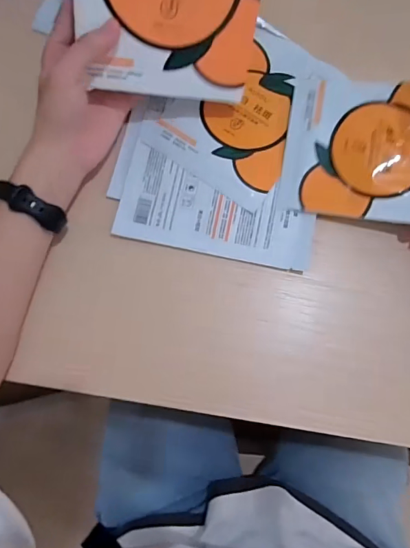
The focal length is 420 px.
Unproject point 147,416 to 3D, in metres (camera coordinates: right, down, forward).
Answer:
(-0.073, 0.180, 0.557)

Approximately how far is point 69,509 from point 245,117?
3.279 ft

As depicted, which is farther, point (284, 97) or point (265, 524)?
point (265, 524)

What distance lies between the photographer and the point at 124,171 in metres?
0.394

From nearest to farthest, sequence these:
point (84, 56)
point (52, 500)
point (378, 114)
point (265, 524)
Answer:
point (84, 56) → point (378, 114) → point (265, 524) → point (52, 500)

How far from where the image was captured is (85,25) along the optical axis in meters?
0.319

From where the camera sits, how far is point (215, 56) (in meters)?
0.345

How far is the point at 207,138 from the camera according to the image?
1.292 ft

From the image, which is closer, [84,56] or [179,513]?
[84,56]

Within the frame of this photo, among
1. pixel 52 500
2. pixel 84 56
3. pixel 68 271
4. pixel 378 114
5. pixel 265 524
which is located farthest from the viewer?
pixel 52 500

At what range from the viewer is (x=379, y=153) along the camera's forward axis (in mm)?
364

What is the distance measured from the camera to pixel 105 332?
1.445 feet

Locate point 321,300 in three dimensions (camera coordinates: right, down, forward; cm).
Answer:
(12.8, 2.8, 45.9)

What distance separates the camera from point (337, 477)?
0.549m

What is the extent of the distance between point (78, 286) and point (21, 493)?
0.785 m

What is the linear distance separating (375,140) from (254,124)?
11.2 centimetres

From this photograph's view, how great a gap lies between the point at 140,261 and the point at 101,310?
0.064m

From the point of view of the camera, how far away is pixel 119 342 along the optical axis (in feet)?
1.470

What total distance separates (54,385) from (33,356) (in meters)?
0.034

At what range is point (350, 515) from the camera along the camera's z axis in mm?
524

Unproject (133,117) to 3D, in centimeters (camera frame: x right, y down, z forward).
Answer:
(-6.9, -15.3, 40.7)

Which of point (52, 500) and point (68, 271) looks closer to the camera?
point (68, 271)

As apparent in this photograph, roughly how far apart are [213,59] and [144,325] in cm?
27.3
